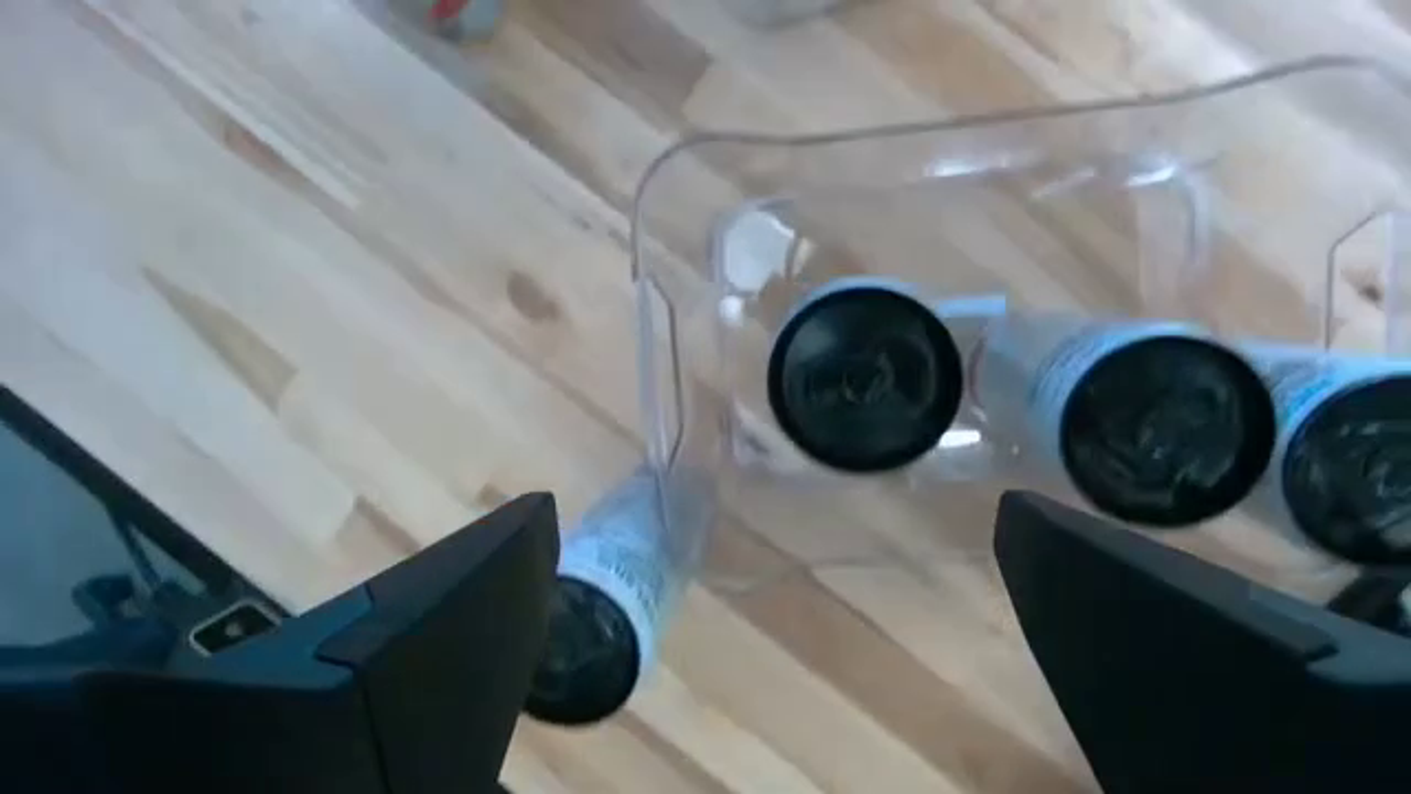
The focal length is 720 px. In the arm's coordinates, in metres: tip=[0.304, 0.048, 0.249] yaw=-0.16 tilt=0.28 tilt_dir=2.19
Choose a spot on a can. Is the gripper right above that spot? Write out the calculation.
Can: pixel (1334, 495)
Spot straight below the gripper: (825, 409)
Error right in the picture ≈ 0.132 m
Error up in the picture ≈ -0.018 m
Picture right, in the arm's axes = (cos(yaw), sin(yaw)) = (cos(-0.16), sin(-0.16)) = (0.987, -0.159)
Picture up, in the arm's axes = (-sin(yaw), cos(yaw)) = (0.159, 0.987)
Move = error right × picture right + error up × picture up = 0.132 × (0.987, -0.159) + (-0.018) × (0.159, 0.987) = (0.127, -0.039) m
Target = tip + move = (0.304, 0.048) + (0.127, -0.039) = (0.431, 0.009) m
Length of the move = √(0.127² + (-0.039)²) = 0.133 m
Lined up (within 0.02 m)? 0.133 ≥ 0.02, so no
